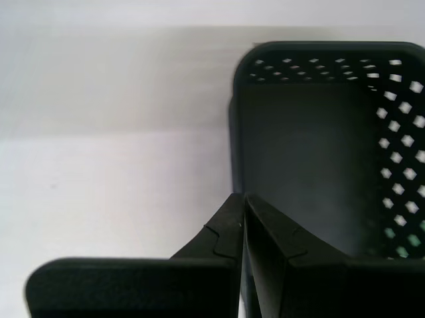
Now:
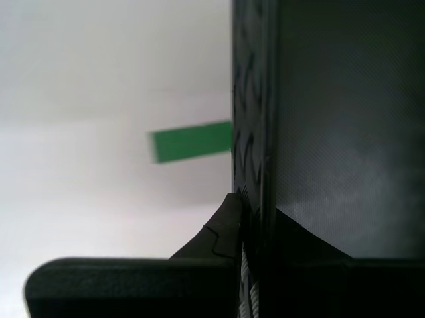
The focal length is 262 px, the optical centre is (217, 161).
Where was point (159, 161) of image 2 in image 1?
hidden
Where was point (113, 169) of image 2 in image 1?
hidden
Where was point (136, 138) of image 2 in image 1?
hidden
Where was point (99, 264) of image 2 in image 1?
on the gripper
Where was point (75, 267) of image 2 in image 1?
on the gripper
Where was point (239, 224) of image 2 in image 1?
on the gripper
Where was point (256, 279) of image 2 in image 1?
on the gripper
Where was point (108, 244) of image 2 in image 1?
out of view
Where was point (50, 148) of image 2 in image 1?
hidden
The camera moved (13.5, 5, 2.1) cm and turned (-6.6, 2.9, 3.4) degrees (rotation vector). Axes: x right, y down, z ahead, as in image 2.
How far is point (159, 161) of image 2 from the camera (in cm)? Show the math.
Same point in image 1: hidden, so can't triangulate
Depth ≈ 21.7 cm
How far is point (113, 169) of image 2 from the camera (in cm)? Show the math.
Same point in image 1: hidden, so can't triangulate
Depth ≈ 21.2 cm
